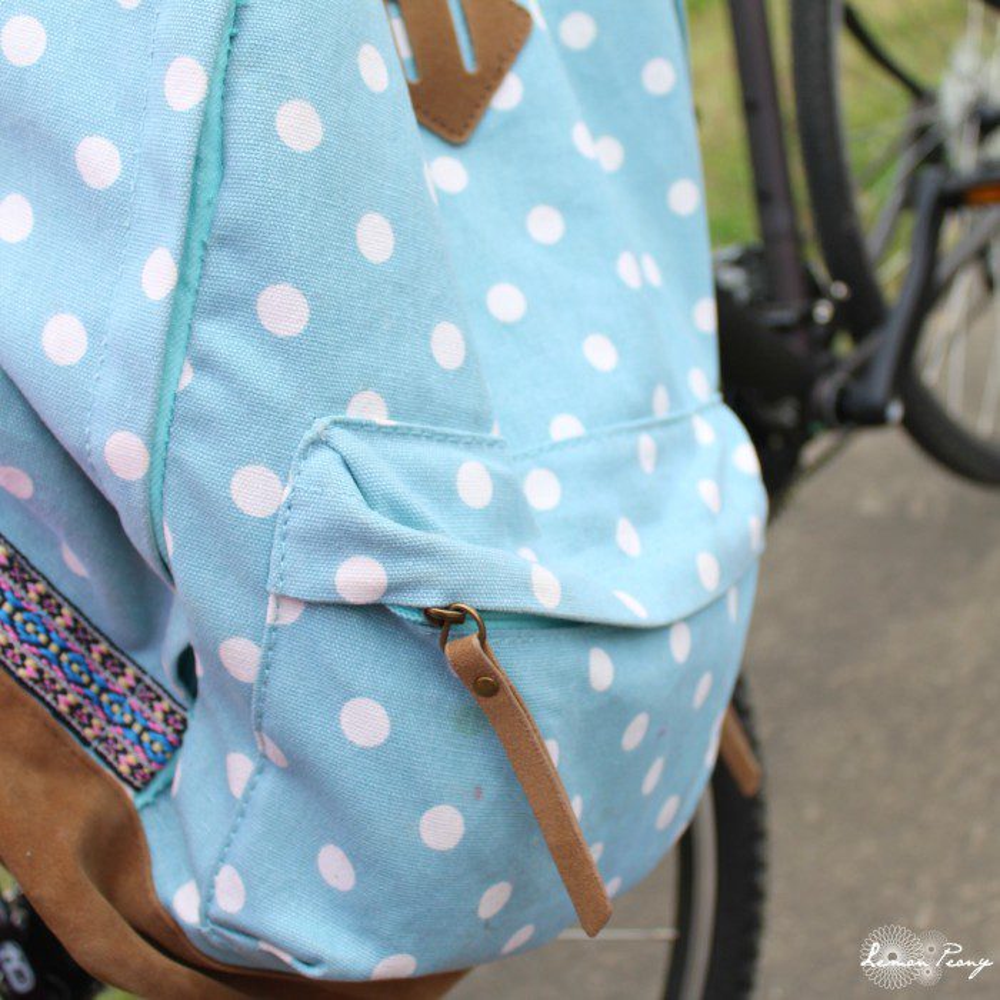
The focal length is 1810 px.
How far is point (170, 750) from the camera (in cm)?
58.3
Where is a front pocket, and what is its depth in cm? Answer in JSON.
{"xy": [522, 520], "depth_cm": 56.7}
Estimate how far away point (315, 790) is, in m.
0.547
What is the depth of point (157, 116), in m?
0.507
